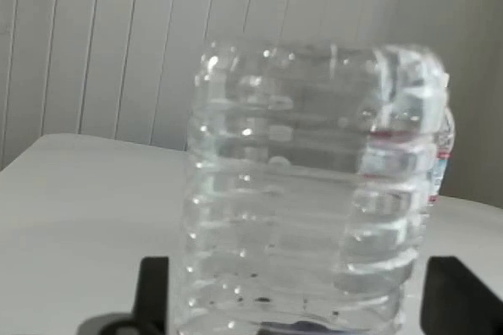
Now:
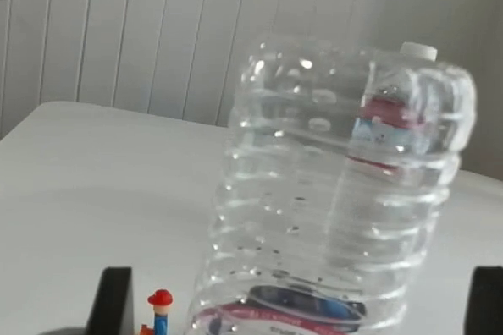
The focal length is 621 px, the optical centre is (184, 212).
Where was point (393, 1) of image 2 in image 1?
[395, 33]
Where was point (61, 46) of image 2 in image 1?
[63, 80]
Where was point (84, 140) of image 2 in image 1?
[85, 172]
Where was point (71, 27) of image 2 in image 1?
[73, 60]
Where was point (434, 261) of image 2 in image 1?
hidden
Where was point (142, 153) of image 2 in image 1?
[145, 185]
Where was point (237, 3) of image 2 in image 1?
[239, 36]
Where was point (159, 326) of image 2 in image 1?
out of view
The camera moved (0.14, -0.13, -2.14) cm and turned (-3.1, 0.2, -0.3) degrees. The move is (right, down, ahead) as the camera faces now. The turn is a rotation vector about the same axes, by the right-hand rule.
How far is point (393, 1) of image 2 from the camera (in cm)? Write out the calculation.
Match in image 1: (395, 33)
Lens distortion: small
With the camera's turn undone = (395, 33) rotated by (3.1, -0.2, 0.3) degrees = (397, -3)
Shift in x = 397 − 393 = 4 px, too small to triangulate
Estimated depth ≈ 139.1 cm
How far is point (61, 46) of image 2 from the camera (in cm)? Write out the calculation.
Match in image 1: (63, 80)
Lens distortion: small
With the camera's turn undone = (63, 80) rotated by (3.1, -0.2, 0.3) degrees = (60, 44)
Shift in y = 44 − 46 = -2 px, too small to triangulate
Estimated depth ≈ 136.0 cm
